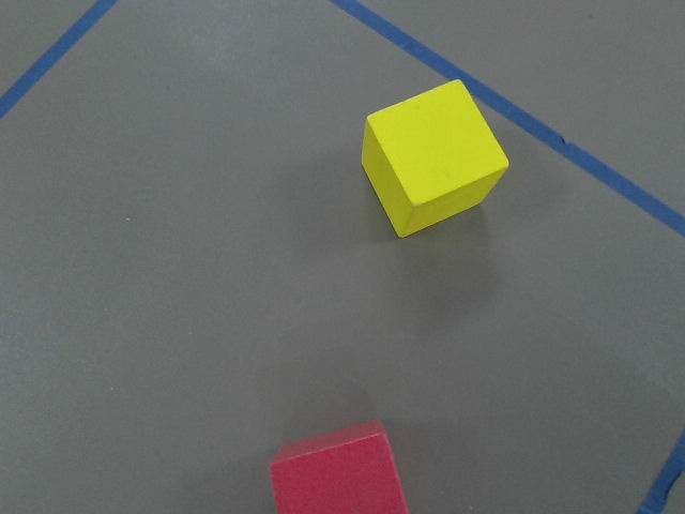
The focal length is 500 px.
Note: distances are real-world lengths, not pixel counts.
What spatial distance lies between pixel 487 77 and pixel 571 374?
0.562ft

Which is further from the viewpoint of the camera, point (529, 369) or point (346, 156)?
point (346, 156)

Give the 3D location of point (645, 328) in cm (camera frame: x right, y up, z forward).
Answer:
(15.8, -3.6, 25.7)

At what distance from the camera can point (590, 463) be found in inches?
9.59

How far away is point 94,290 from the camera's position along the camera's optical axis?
0.26 meters

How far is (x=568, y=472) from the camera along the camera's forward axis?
243 millimetres

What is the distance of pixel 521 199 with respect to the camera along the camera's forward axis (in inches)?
10.75

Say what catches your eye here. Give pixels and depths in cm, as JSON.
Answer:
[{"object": "yellow block", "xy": [434, 157], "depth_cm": 22.5}, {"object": "red block", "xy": [337, 471], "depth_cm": 20.1}]

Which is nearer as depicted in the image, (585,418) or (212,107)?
(585,418)

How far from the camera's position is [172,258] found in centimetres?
26.8

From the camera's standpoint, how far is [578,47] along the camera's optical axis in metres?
0.29

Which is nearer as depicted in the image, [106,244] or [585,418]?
[585,418]

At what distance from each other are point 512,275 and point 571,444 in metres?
0.09

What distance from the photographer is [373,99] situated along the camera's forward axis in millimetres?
287

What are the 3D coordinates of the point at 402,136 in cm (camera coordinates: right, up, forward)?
(2.8, 5.6, 22.7)

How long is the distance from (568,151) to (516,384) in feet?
0.44

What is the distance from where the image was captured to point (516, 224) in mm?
270

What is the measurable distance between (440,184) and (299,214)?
3.33 inches
